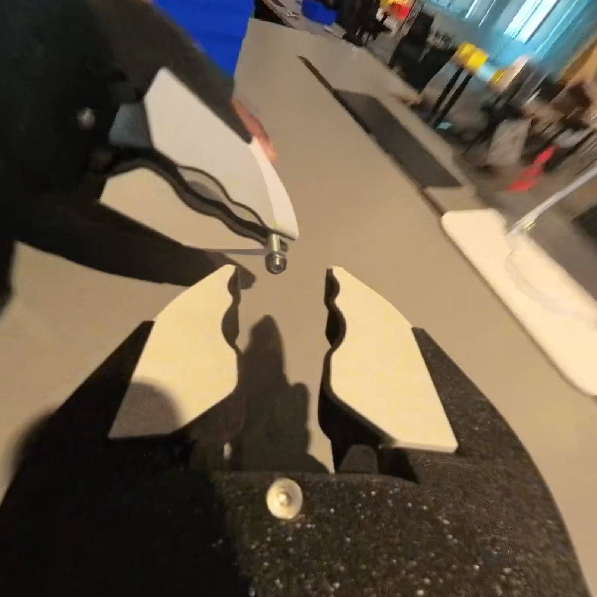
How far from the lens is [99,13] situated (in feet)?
0.299

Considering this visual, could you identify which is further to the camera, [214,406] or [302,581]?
[214,406]

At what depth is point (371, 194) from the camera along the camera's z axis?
0.344 meters

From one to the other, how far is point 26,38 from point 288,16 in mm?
3387

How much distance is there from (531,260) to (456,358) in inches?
8.26

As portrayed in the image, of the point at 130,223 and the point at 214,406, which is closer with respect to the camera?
the point at 214,406

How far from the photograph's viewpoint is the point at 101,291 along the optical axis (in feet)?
0.566

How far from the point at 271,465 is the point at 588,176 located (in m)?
0.437

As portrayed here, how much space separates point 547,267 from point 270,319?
356 millimetres

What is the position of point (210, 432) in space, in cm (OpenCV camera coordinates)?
(-2.1, 3.1, 6.9)

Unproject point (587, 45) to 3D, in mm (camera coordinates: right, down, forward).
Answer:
(4505, -3966, 4839)

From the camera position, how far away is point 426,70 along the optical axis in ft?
8.516

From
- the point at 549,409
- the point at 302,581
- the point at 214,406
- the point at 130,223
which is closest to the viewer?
the point at 302,581

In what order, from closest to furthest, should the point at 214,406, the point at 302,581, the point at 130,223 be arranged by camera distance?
1. the point at 302,581
2. the point at 214,406
3. the point at 130,223

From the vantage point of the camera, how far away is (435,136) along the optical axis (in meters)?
0.532

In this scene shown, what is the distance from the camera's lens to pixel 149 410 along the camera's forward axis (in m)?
0.065

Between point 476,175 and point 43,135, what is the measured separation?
0.558m

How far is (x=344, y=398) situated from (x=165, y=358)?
0.046 m

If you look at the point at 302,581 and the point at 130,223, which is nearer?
the point at 302,581

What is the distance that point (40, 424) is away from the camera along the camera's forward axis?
130 mm

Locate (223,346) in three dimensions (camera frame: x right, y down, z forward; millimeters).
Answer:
(-21, 13, 81)

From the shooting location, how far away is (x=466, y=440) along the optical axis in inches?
2.52

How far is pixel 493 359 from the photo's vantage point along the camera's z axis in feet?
0.856
